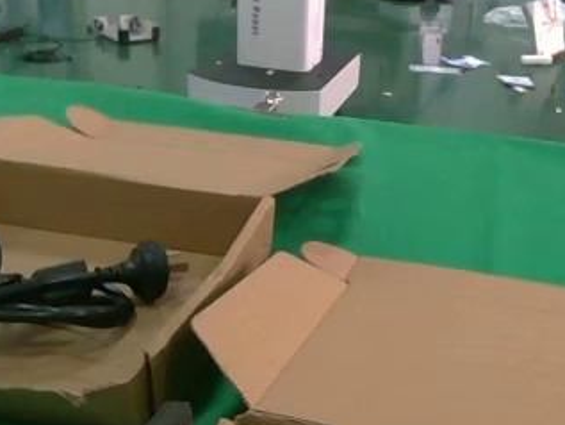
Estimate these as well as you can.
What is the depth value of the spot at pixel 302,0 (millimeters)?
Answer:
2549 mm or so.
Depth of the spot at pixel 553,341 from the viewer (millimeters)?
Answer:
Looks like 393 mm.
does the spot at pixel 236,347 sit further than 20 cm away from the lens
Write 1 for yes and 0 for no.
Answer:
1
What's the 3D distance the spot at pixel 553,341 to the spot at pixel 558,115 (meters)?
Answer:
About 3.014 m, straight-line.
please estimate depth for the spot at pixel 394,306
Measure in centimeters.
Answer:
Maybe 43.0 cm.
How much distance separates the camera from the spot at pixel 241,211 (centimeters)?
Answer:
Approximately 50.5 cm.
